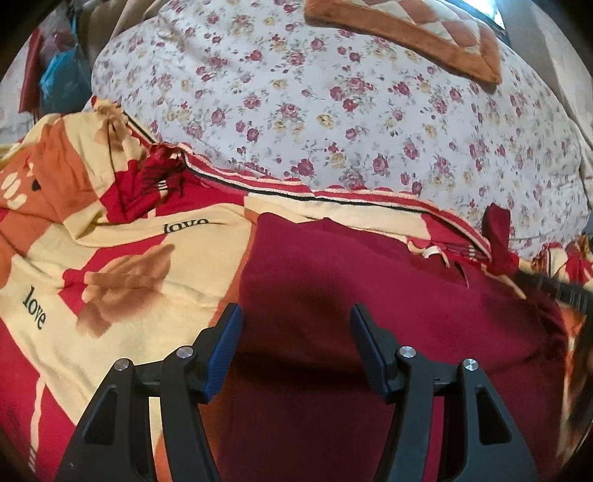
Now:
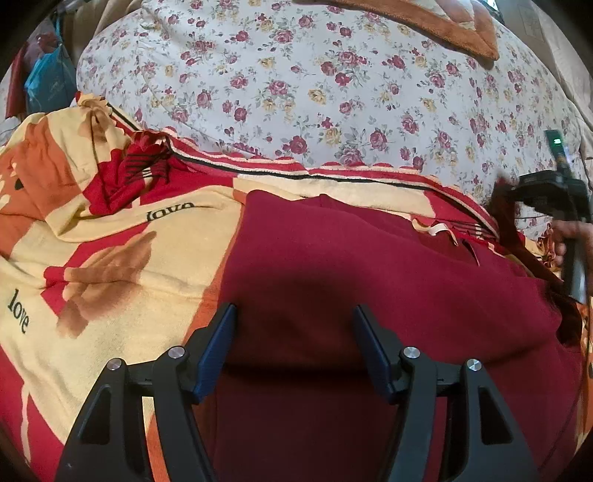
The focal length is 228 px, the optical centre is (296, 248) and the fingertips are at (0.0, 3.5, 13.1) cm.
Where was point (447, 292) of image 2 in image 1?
[438, 311]
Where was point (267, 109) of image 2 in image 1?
[278, 131]
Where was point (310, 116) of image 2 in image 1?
[318, 141]
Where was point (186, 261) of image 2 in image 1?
[203, 274]
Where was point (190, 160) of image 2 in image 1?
[204, 176]
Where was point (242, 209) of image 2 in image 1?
[253, 228]
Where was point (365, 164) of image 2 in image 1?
[367, 187]
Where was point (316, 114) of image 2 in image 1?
[323, 139]
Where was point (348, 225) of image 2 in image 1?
[348, 248]
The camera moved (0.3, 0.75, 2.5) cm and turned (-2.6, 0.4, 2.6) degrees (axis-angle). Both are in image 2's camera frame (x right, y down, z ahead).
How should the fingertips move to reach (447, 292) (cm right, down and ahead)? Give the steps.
Same point in image 1: (438, 311)
Lens distortion: too large to triangulate
Estimated depth ~ 14.1 cm
Right of the camera ~ 11.2 cm
Down from the camera ~ 3.2 cm
From the fingertips = (right, down, depth) - fingertips = (11.2, 3.2, 14.1) - (0.0, 3.5, 13.1) = (11.2, -0.3, 1.0) cm
If I closed now, would that point be between the fingertips? no
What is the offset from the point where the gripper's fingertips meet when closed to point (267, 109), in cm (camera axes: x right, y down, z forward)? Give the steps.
Same point in image 1: (278, 131)
Lens distortion: too large to triangulate
Estimated depth ~ 27.1 cm
Right of the camera ~ -4.1 cm
Down from the camera ~ -19.2 cm
From the fingertips = (right, down, depth) - fingertips = (-4.1, -19.2, 27.1) - (0.0, 3.5, 13.1) = (-4.1, -22.7, 14.0) cm
If I closed now, would that point be between the fingertips? no
